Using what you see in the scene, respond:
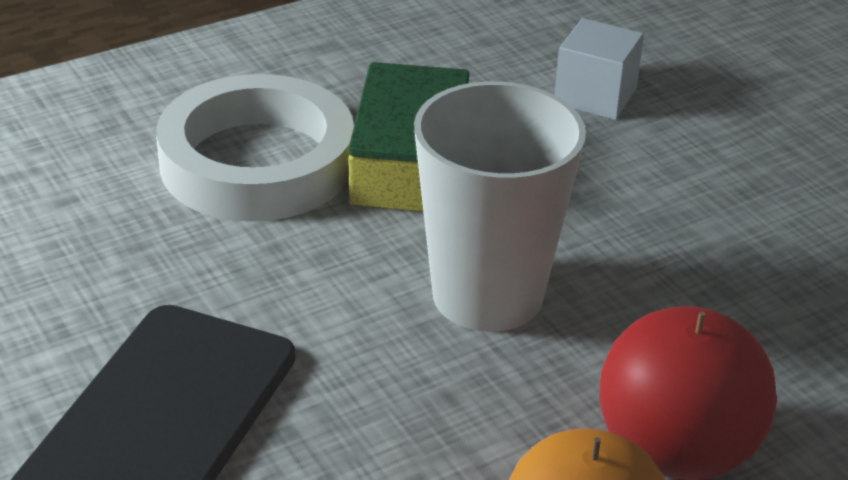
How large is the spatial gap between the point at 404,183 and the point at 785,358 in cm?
21.1

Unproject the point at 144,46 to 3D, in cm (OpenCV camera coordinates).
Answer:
(-17.0, -11.8, 90.9)

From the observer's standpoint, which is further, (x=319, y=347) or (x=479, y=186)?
(x=319, y=347)

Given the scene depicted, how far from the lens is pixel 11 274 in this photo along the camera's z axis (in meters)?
0.74

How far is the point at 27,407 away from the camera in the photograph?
66.5 cm

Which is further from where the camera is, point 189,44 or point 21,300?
point 189,44

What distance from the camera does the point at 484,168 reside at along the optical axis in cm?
72.4

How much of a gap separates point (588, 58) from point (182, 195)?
0.790ft

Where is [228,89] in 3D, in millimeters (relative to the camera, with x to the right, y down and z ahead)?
(-108, -83, 830)

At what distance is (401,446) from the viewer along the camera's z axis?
0.65 metres

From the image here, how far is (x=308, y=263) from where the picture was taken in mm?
750

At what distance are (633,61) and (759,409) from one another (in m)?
0.30

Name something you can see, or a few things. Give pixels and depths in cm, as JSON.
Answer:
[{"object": "block", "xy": [598, 68], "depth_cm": 84.5}, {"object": "cup", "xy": [495, 213], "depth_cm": 65.8}]

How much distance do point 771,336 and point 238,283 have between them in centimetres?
26.0

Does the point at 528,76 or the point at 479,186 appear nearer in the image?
the point at 479,186

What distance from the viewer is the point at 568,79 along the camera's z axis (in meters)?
0.86

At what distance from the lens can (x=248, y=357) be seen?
0.68 metres

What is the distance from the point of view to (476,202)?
65.6 centimetres
